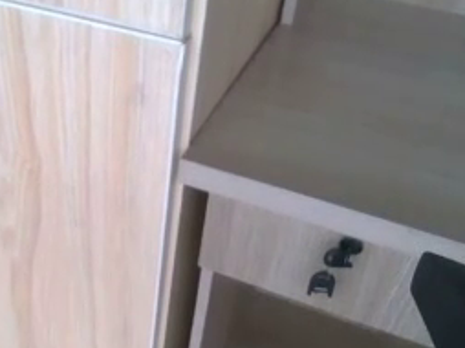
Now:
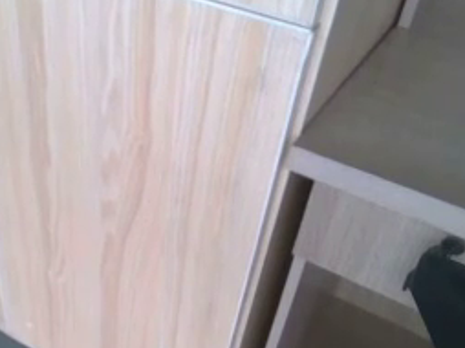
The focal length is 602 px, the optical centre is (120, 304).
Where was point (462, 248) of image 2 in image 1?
[358, 248]
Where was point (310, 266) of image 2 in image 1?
[218, 277]
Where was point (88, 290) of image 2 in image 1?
[2, 318]
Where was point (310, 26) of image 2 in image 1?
[181, 38]
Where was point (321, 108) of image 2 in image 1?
[208, 117]
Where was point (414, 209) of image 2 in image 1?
[308, 214]
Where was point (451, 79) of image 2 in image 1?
[334, 75]
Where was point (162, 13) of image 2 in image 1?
[30, 33]
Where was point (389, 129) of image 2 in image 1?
[277, 132]
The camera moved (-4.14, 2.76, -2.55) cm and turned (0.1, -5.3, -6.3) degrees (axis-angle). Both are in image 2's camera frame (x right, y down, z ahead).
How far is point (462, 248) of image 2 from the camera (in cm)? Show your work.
Match in image 1: (358, 248)
Lens distortion: small
Corrected for the turn = (358, 248) rotated by (-0.1, 5.3, 6.3) degrees = (430, 277)
Disparity in x = 430 - 462 = -32 px
Pixels from centre = 430 - 120 = 310 px
Depth = (focal length × move right - pixels from centre × move ahead) / disparity = (602 × (-4.14) - 310 × (-2.55)) / (-32) = (-2492.28 - (-790.5)) / (-32) = -1701.78 / (-32) = 53.2 cm
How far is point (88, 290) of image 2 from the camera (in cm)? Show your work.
Match in image 1: (2, 318)
Lens distortion: small
Corrected for the turn = (2, 318) rotated by (-0.1, 5.3, 6.3) degrees = (58, 309)
Disparity in x = 58 - 88 = -30 px
Pixels from centre = 58 - 120 = -62 px
Depth = (focal length × move right - pixels from centre × move ahead) / disparity = (602 × (-4.14) - (-62) × (-2.55)) / (-30) = (-2492.28 - 158.1) / (-30) = -2650.38 / (-30) = 88.3 cm
